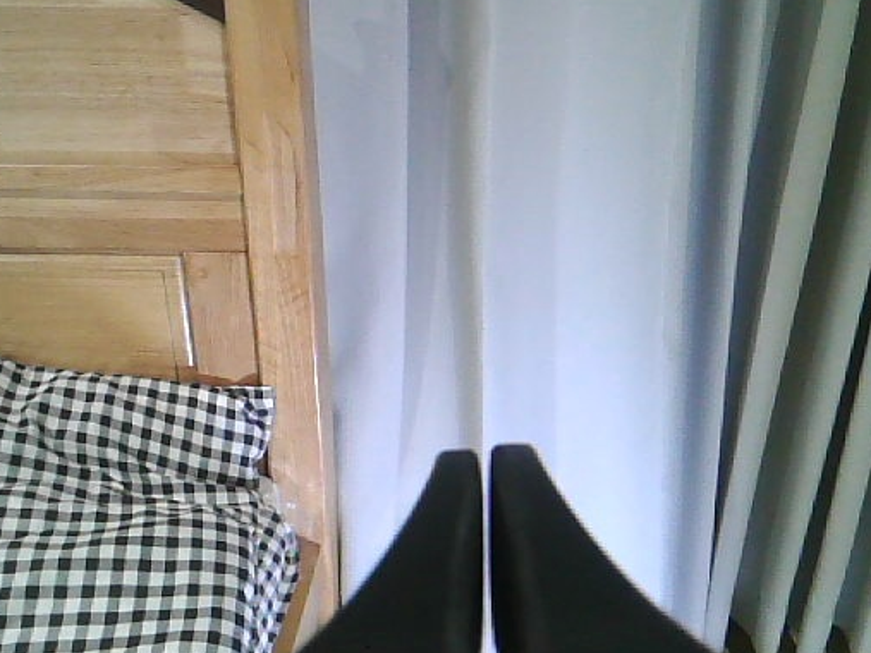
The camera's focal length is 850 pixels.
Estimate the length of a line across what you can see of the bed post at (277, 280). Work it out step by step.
True size ≈ 7.0 cm
Edges: (252, 282), (324, 277)
Size in the image = sqrt((324 - 252)^2 + (282 - 277)^2) = 72 px
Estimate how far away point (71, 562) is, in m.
0.69
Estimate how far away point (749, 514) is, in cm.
117.0
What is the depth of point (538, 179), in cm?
90.1
